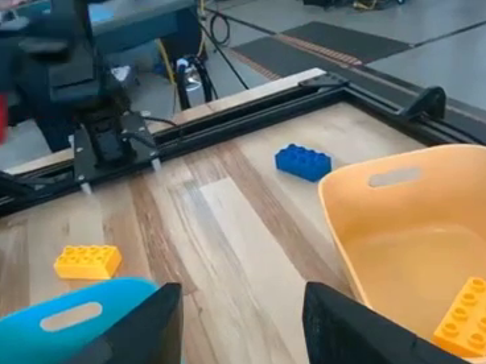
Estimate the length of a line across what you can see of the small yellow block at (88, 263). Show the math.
Real size ≈ 7.2 cm
Opposite edges: (54, 263), (120, 263)
Size in pixels = 120 - 54 = 66 px
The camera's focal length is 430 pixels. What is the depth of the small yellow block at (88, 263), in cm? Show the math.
Depth = focal length × real size / size in pixels = 430 × 7.2 / 66 = 46.9 cm
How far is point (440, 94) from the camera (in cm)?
54.3
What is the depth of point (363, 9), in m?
4.406
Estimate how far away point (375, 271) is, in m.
0.367
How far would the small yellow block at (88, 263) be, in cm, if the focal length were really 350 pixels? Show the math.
Depth = focal length × real size / size in pixels = 350 × 7.2 / 66 = 38.2 cm
